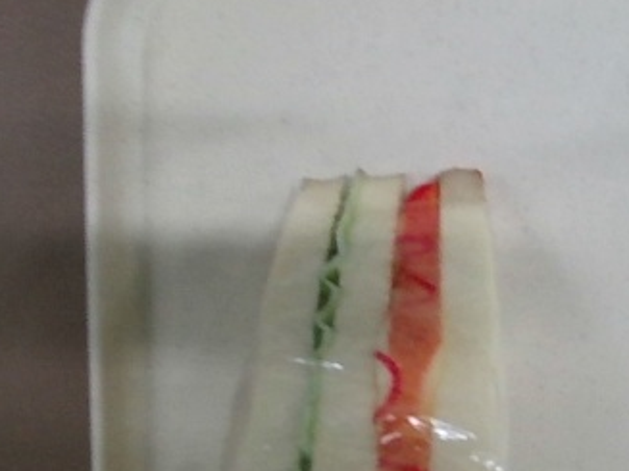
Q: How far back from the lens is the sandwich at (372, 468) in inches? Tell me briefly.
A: Roughly 5.2 inches.
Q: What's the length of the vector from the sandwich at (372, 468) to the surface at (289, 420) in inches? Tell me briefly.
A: Around 0.7 inches, point to point.
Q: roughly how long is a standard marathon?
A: a marathon is about 42.2 kilometres long.
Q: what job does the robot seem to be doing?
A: probably picking or placing a sandwich
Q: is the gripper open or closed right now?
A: i can't tell, since no gripper fingers are visible in the photo.
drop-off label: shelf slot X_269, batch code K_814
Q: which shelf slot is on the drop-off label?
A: the shelf slot is X_269.
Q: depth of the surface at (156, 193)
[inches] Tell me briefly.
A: Maybe 8.0 inches.
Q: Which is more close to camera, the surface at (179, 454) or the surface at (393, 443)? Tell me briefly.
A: The nearer one is the surface at (393, 443).
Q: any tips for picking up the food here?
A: grip it gently so it doesn't squash
